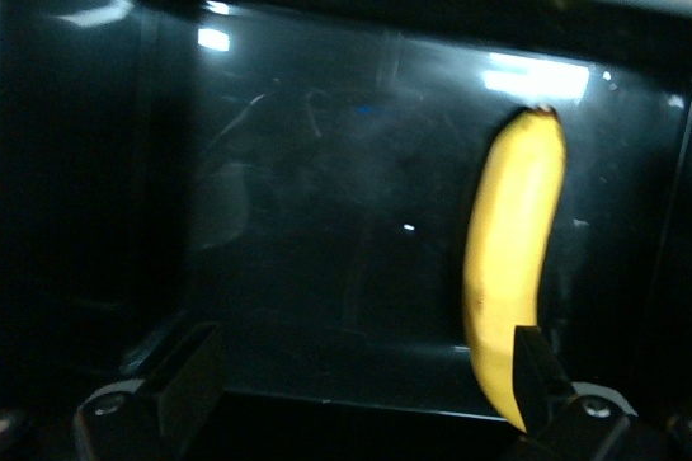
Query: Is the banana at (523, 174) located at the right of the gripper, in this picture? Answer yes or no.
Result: yes
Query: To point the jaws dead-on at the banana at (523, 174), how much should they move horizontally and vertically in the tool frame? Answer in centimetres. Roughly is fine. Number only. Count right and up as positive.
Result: 7, 5
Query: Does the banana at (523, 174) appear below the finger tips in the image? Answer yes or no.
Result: no
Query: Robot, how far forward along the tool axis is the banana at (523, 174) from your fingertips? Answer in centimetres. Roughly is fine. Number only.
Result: 8
